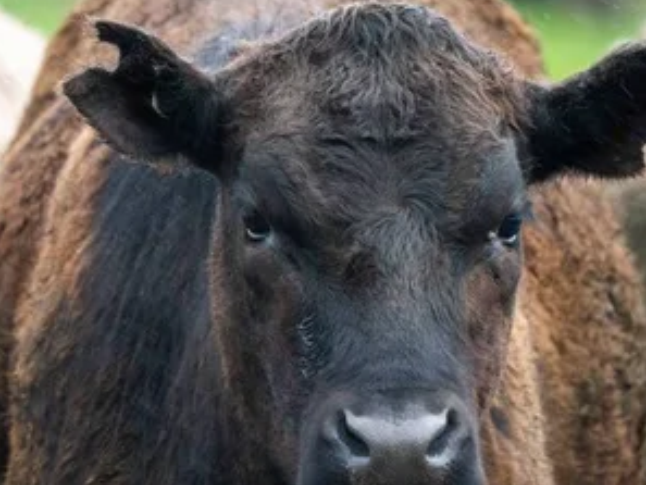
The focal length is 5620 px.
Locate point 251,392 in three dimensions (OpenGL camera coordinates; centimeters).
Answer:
(-16, -33, -1237)

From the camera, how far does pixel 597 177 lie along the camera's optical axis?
1294 centimetres

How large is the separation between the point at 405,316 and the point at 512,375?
5.99 feet

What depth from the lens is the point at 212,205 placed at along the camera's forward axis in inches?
517

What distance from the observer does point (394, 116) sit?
1201 centimetres

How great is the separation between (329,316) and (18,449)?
212 centimetres

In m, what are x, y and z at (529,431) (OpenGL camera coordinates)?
(0.49, -0.45, -13.46)

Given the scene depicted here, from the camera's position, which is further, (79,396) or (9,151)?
(9,151)

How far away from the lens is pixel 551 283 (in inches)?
598

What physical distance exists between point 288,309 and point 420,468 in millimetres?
990

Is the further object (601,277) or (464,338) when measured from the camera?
(601,277)

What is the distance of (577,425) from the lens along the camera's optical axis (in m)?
15.4

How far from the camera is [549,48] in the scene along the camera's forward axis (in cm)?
3474

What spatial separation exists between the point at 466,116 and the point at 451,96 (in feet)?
0.22

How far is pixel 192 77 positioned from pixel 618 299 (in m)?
4.27

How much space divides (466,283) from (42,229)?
128 inches

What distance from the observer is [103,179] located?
547 inches

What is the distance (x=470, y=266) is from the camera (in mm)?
11992

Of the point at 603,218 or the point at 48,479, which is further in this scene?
the point at 603,218

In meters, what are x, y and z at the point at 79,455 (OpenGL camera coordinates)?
(-0.56, -0.49, -13.02)

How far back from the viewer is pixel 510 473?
13096 mm
